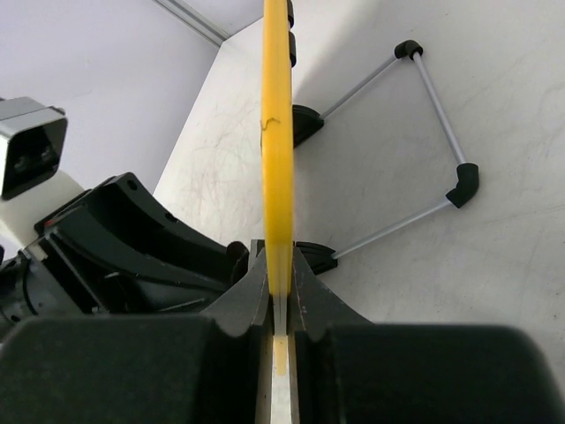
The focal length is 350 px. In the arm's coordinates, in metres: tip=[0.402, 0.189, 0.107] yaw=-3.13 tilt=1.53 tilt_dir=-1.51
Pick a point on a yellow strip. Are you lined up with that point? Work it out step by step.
Yellow strip: pixel (277, 163)
Where the gripper would land if it went straight down: (405, 309)
Error right in the image ≈ 0.061 m (measured in the arm's xy plane; from this camera angle, the point appears left of the landing spot)
Error up in the image ≈ -0.022 m (measured in the arm's xy plane; from this camera angle, the point appears above the landing spot)
Image right, in the arm's axes = (cos(yaw), sin(yaw)) = (cos(-3.13), sin(-3.13)) = (-1.000, -0.012)
Image up, in the arm's axes = (-sin(yaw), cos(yaw)) = (0.012, -1.000)
Move = error right · image right + error up · image up = 0.061 · (-1.000, -0.012) + (-0.022) · (0.012, -1.000) = (-0.061, 0.021) m
Target = tip + move = (0.402, 0.189) + (-0.061, 0.021) = (0.341, 0.210) m
Distance to move = √((-0.061)² + 0.021²) = 0.065 m
Lined up (within 0.02 m)? 0.065 ≥ 0.02, so no
